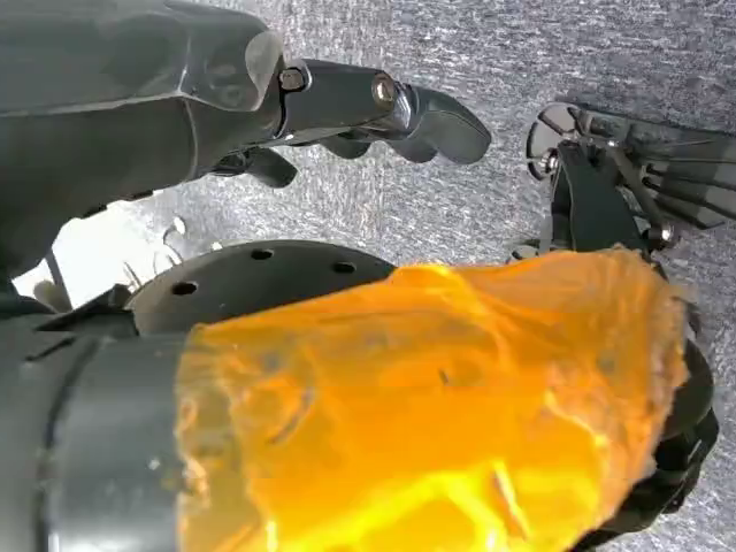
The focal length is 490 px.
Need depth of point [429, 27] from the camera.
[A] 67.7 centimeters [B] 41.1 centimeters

[A] 67.7 centimeters

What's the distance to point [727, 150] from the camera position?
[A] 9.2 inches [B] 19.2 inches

[B] 19.2 inches

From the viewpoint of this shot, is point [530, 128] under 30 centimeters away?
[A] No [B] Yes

[A] No

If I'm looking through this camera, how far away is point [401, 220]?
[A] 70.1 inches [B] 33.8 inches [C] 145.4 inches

[B] 33.8 inches

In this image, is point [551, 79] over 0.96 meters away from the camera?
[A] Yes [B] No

[B] No

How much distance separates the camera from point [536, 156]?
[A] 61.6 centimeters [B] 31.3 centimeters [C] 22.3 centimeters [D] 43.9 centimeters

[A] 61.6 centimeters

